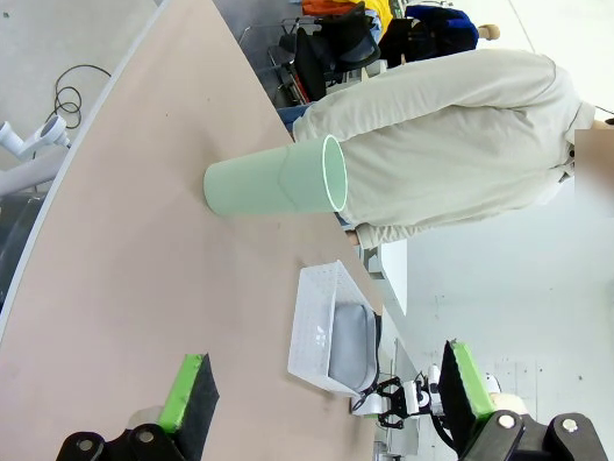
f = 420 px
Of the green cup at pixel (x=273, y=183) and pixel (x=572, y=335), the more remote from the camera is pixel (x=572, y=335).
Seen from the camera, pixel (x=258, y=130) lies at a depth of 65.2 cm.
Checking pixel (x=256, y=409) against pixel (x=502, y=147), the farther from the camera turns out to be pixel (x=502, y=147).
